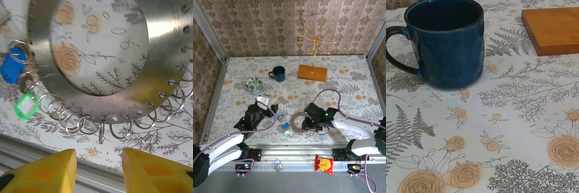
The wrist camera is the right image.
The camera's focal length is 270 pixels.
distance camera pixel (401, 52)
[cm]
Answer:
About 41.9 centimeters.
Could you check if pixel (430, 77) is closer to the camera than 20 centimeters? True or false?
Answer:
False.
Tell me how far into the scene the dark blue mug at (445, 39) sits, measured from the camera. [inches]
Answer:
About 11.5 inches.
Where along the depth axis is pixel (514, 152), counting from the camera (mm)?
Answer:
About 276 millimeters.
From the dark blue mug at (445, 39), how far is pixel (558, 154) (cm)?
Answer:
About 16.7 centimeters.
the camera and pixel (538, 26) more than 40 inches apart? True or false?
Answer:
False.
